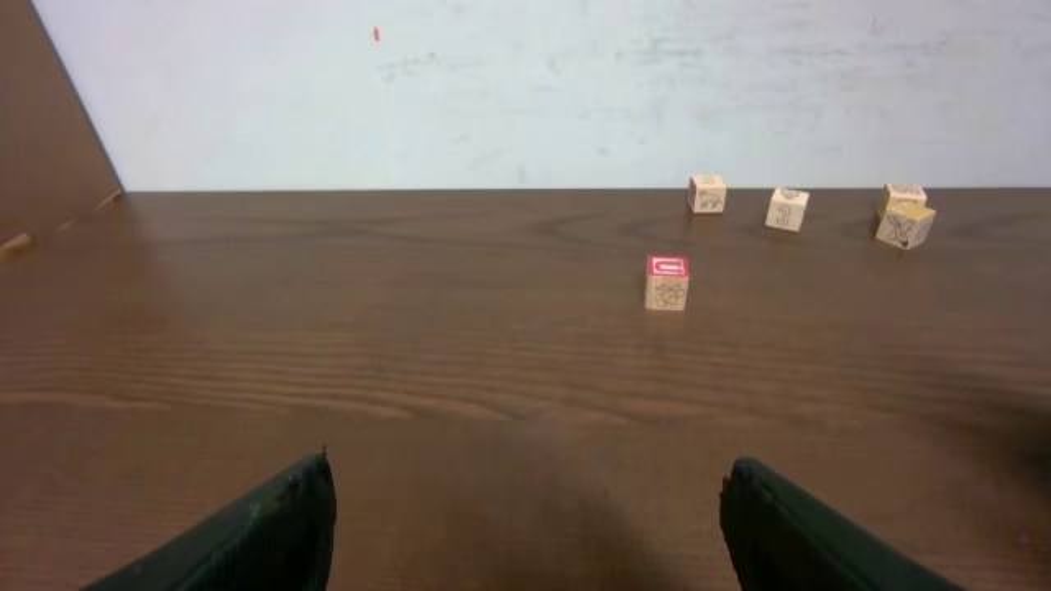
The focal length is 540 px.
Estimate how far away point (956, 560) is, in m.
0.24
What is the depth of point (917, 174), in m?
0.56
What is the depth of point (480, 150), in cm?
58.4
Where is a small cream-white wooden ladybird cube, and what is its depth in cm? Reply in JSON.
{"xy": [907, 220], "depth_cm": 45.6}
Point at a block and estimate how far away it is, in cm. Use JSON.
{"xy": [665, 268], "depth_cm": 39.6}
